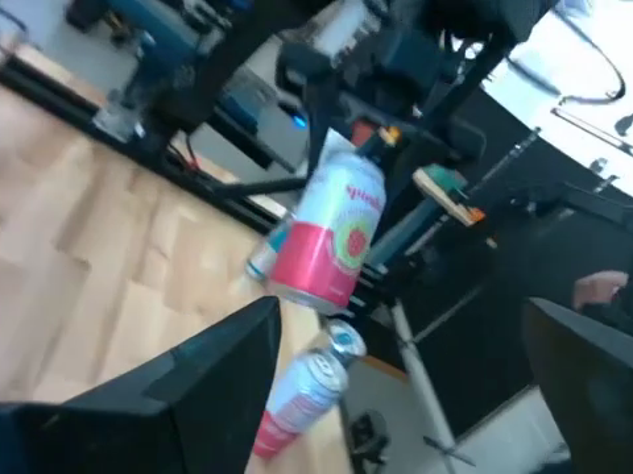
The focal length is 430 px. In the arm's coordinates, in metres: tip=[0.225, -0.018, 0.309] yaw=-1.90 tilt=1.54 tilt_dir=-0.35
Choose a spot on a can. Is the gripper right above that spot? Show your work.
Can: pixel (323, 252)
Where the gripper would land: below the image
Gap right in the image ≈ 0.013 m
Gap up in the image ≈ 0.197 m
Image right, in the arm's axes = (cos(yaw), sin(yaw)) = (cos(-1.90), sin(-1.90)) = (-0.323, -0.946)
Image up, in the arm's axes = (-sin(yaw), cos(yaw)) = (0.946, -0.323)
Move = gap right × image right + gap up × image up = 0.013 × (-0.323, -0.946) + 0.197 × (0.946, -0.323) = (0.182, -0.076) m
Target = tip + move = (0.225, -0.018) + (0.182, -0.076) = (0.407, -0.094) m
Distance to move = √(0.182² + (-0.076)²) = 0.197 m
Lined up (within 0.02 m)? 0.197 ≥ 0.02, so no
